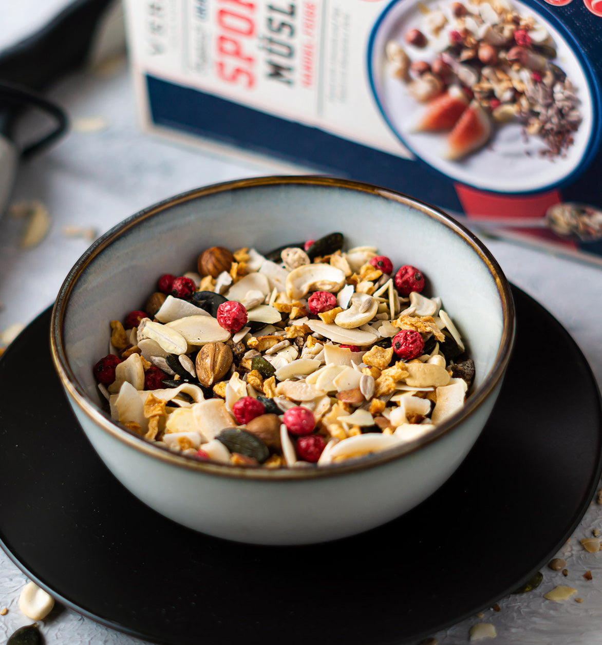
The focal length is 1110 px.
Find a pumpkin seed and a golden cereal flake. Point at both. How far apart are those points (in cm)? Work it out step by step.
Pumpkin seed: at (244, 443), depth ≈ 29.7 cm
Golden cereal flake: at (420, 325), depth ≈ 33.4 cm
Gap in the image plane ≈ 6.0 cm
Depth gap = 33.4 − 29.7 = 3.7 cm
Distance = √(gap in the image plane² + depth gap²) = √(6.0² + 3.7²) = 7.0 cm
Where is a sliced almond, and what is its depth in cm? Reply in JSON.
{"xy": [342, 333], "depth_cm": 33.6}
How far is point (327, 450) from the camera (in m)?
0.296
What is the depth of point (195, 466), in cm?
27.0
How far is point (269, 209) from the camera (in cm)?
36.7
